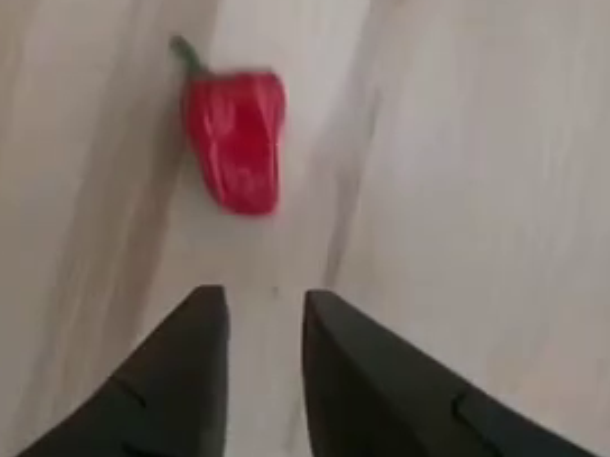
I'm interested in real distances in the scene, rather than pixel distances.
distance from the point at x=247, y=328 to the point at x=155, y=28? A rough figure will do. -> ~8 cm
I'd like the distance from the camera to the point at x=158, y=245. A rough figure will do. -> ~19 cm
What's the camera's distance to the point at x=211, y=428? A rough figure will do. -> ~7 cm
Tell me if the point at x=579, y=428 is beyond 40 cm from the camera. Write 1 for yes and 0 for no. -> 0
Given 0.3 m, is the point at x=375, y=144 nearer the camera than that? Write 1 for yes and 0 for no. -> 1
